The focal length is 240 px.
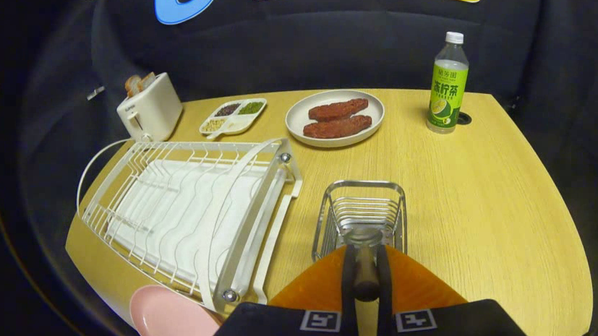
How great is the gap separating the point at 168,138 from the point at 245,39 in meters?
0.375

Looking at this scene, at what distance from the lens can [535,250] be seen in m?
0.159

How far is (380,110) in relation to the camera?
0.420 m

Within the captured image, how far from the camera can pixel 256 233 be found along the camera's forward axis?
0.283m

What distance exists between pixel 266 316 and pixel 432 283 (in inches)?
2.96

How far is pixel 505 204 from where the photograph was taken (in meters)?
0.223

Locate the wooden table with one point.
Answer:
[479,212]

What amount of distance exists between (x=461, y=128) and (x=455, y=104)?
7.4 cm

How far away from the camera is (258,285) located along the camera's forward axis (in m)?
0.234

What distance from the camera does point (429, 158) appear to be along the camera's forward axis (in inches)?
12.83

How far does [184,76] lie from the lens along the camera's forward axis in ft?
2.342

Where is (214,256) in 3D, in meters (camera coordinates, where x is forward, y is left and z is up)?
(0.275, 0.118, -0.129)

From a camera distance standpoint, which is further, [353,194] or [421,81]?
[421,81]

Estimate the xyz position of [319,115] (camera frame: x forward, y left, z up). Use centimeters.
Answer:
(45.8, -3.7, 11.7)

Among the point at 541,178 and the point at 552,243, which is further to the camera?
the point at 541,178

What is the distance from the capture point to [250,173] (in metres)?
0.377

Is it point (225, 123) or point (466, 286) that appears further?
point (225, 123)

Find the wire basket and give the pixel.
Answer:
(361, 215)

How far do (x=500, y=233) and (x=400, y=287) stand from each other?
223 mm

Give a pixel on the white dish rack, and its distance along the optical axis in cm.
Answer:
(189, 215), 34.1 cm
